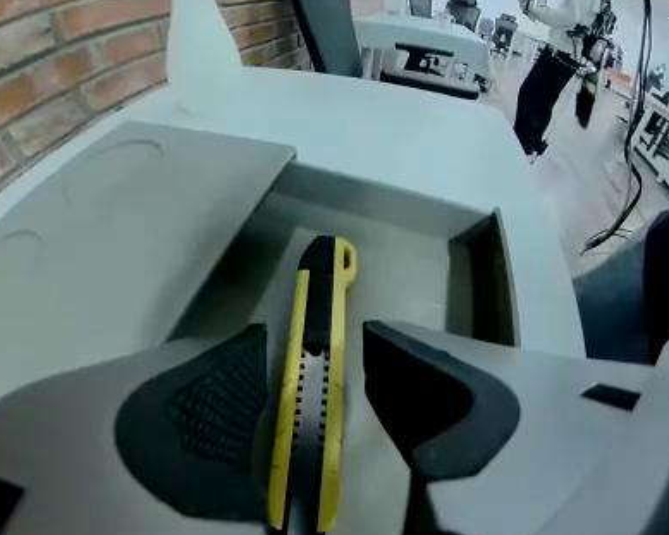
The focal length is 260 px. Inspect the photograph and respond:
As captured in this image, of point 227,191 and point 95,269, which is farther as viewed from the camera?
point 227,191

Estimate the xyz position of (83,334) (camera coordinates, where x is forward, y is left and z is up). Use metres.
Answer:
(0.084, 0.103, -0.035)

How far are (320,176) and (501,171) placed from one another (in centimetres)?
19.7

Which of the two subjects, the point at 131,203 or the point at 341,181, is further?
the point at 341,181

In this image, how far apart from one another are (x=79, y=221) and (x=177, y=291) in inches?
3.57

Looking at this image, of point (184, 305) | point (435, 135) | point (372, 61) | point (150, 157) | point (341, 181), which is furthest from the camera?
point (372, 61)

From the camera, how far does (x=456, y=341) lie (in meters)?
0.082

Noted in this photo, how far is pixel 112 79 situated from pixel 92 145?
0.236 meters

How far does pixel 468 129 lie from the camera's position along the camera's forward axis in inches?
11.66

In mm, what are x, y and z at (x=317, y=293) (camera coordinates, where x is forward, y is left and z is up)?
(148, 9, -15)

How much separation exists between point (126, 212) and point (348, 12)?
3.407ft

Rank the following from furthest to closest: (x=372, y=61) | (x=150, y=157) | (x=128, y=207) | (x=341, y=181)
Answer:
(x=372, y=61) > (x=341, y=181) > (x=150, y=157) > (x=128, y=207)

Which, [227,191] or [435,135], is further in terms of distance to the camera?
[435,135]

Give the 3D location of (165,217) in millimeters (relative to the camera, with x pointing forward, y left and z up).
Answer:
(123, 91, 23)

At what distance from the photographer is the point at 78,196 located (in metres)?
0.122

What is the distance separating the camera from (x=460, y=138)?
0.915ft

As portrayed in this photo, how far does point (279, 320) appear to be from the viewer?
0.170m

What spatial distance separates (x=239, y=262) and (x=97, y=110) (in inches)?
14.26

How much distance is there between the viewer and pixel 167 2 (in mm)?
241

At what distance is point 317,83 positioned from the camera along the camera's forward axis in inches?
14.03

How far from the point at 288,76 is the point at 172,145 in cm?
33.0

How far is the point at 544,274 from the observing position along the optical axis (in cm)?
16.8

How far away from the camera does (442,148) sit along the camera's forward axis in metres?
0.257
